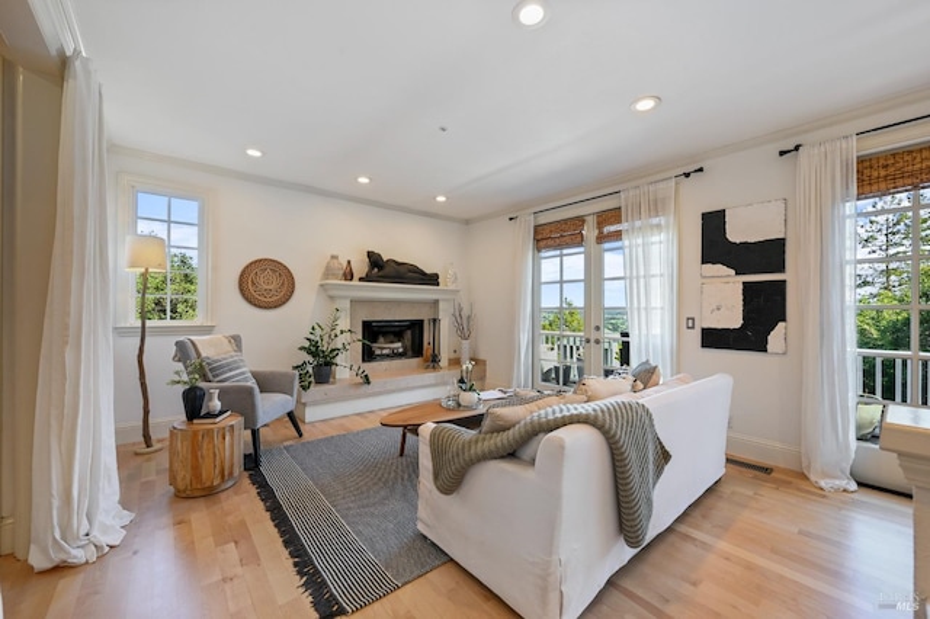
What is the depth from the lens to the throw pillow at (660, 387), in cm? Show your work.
Edge pixels: (631, 398), (690, 375)
Physical size parallel to the image plane ≈ 35.9 cm
Size in the image = √((690 - 631)² + (398 - 375)²) = 63 px
Focal length ≈ 380 px
Distance from the camera = focal length · physical size / size in the image = 380 · 35.9 / 63 = 216.5 cm
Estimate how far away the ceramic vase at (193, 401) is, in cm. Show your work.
Edge pixels: (192, 385), (192, 421)
Physical size parallel to the image plane ≈ 22.8 cm
Size in the image = 421 - 385 = 36 px
Distance from the camera = focal length · physical size / size in the image = 380 · 22.8 / 36 = 240.7 cm
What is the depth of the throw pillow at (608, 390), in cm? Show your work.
Edge pixels: (575, 389), (633, 387)
Physical size parallel to the image plane ≈ 30.2 cm
Size in the image = √((633 - 575)² + (389 - 387)²) = 58 px
Distance from the camera = focal length · physical size / size in the image = 380 · 30.2 / 58 = 197.9 cm
